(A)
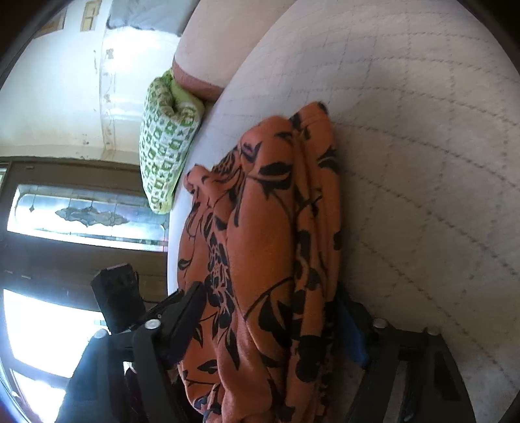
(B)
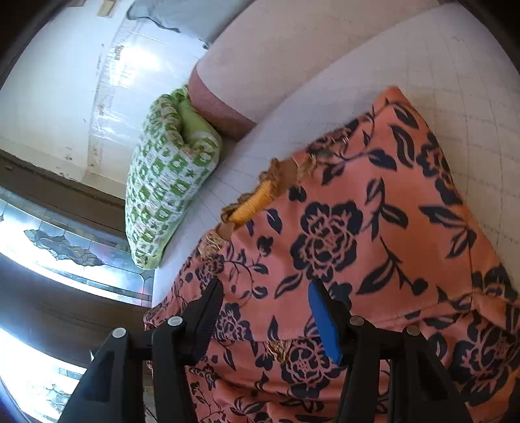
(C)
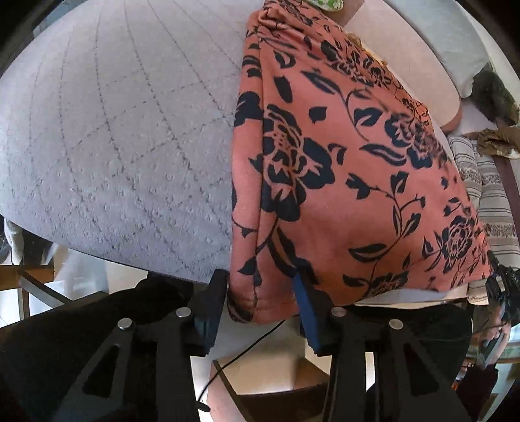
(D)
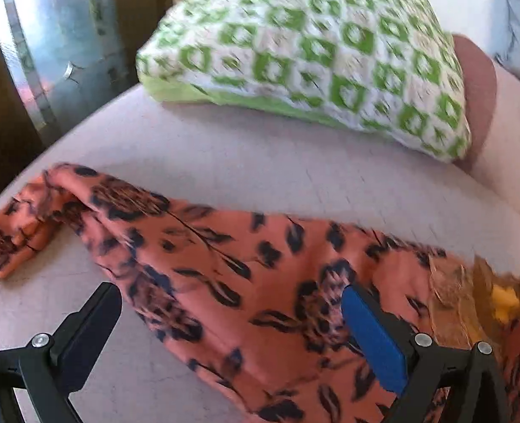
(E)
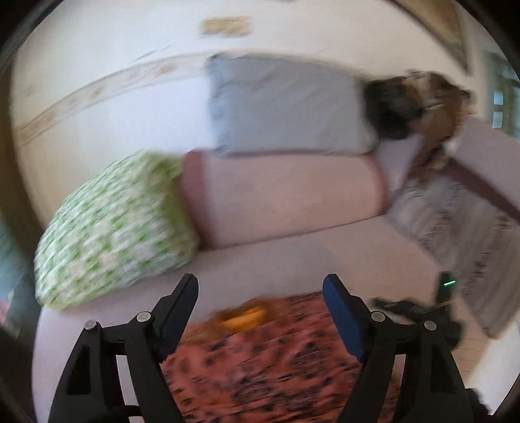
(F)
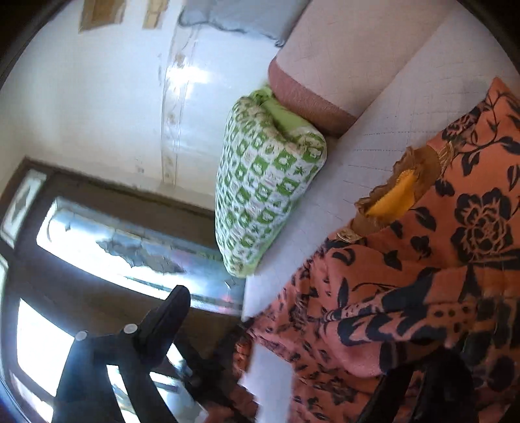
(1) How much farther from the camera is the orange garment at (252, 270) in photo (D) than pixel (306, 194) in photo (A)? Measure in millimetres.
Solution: 89 mm
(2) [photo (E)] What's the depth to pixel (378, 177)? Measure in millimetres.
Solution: About 744 mm
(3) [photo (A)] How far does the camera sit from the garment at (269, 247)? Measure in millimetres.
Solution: About 93 mm
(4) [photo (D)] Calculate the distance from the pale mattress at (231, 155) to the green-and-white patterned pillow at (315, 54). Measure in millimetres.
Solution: About 161 mm
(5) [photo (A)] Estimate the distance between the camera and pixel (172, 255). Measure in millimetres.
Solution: About 689 mm
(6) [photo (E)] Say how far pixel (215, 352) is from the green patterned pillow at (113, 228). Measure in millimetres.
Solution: About 372 mm
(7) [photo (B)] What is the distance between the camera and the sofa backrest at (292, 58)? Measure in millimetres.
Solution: About 292 mm
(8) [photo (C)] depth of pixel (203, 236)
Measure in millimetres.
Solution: About 121 mm
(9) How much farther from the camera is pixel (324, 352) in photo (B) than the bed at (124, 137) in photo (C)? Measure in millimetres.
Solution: 41 mm
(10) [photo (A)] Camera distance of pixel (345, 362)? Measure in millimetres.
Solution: About 95 mm
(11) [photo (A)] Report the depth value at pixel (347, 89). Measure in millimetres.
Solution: About 121 mm
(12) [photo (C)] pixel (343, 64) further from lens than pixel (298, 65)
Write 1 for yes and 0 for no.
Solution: 1
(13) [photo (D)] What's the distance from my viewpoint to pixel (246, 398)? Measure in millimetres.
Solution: About 143 mm
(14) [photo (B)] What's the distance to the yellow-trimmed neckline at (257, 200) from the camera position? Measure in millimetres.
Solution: About 256 mm
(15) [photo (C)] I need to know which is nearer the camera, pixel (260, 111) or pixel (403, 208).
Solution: Pixel (260, 111)
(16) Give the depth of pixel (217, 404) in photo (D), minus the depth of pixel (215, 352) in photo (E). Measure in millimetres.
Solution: -152 mm
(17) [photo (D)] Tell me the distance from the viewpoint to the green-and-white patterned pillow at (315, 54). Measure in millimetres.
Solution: About 258 mm
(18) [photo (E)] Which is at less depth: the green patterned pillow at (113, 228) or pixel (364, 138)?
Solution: The green patterned pillow at (113, 228)
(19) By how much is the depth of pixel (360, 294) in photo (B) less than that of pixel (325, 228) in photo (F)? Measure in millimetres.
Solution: 209 mm
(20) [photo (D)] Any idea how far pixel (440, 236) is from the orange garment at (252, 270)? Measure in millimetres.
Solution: About 234 mm
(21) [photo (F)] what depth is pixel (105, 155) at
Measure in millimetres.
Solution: About 954 mm
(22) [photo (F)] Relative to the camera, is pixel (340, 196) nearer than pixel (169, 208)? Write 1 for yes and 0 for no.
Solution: 1
